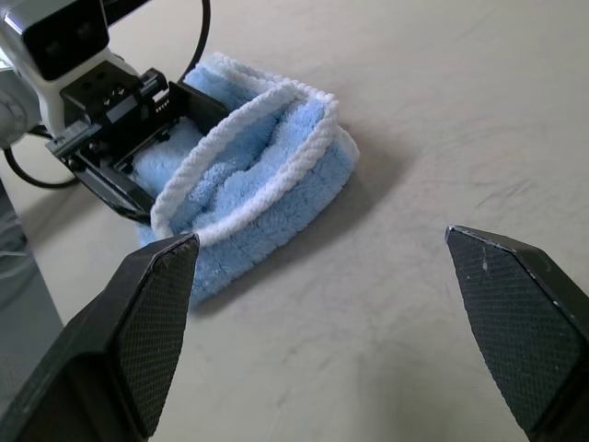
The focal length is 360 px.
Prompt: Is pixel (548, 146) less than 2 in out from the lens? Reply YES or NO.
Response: NO.

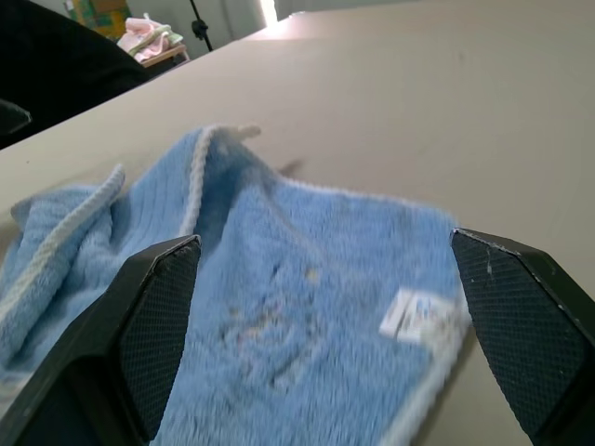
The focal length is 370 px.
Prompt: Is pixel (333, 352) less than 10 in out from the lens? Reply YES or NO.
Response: YES.

